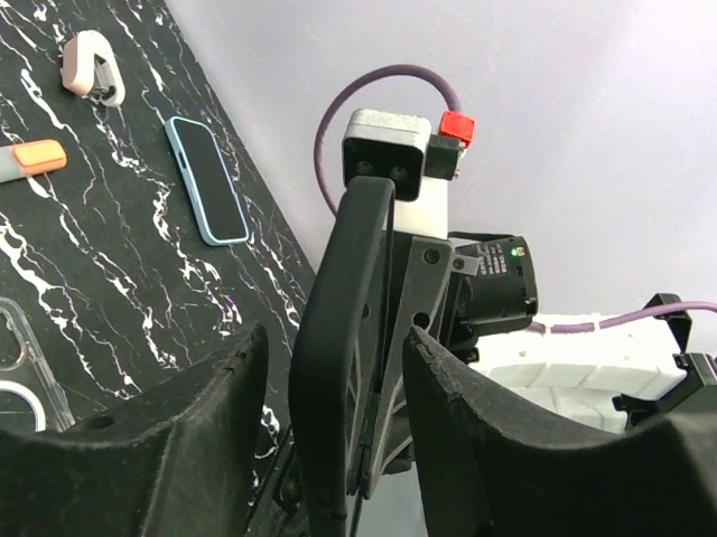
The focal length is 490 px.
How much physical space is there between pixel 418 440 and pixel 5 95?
41.6cm

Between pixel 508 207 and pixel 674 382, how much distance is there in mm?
343

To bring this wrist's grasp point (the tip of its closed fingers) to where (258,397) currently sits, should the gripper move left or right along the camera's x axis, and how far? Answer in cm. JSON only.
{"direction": "left", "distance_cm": 1.9}

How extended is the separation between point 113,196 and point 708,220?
27.95 inches

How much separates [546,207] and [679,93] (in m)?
0.197

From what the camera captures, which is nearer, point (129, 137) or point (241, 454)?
point (241, 454)

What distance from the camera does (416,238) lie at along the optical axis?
241 millimetres

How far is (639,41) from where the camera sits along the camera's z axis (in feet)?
1.866

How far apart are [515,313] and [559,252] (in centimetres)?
41.7

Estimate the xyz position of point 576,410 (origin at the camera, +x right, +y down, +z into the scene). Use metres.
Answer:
(0.196, 0.127, 0.439)

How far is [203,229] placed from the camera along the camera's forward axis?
51.7 cm

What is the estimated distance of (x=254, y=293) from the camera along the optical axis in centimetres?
57.8

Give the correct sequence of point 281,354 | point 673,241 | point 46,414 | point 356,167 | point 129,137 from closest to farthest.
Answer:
point 356,167 → point 46,414 → point 129,137 → point 281,354 → point 673,241

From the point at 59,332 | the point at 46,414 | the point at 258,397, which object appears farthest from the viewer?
the point at 59,332

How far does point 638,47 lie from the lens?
572mm

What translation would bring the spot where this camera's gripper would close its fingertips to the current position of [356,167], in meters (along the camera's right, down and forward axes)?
(0.007, -0.072, 0.104)

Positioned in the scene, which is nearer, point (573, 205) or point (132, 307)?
point (132, 307)

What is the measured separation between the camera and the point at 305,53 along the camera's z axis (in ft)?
2.127

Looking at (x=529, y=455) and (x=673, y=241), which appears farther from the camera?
(x=673, y=241)

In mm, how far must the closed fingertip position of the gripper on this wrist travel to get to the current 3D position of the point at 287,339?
474

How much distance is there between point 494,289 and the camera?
319 millimetres

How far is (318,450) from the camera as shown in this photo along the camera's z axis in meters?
0.106

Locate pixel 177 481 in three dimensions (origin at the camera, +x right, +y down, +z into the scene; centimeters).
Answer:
(-2.5, 3.0, 6.7)

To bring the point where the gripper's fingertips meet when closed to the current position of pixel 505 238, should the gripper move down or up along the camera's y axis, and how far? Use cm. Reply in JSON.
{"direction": "up", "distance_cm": 3.9}

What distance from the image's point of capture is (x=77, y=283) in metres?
0.363

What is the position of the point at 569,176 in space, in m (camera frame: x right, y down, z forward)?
(0.279, -0.122, 0.651)
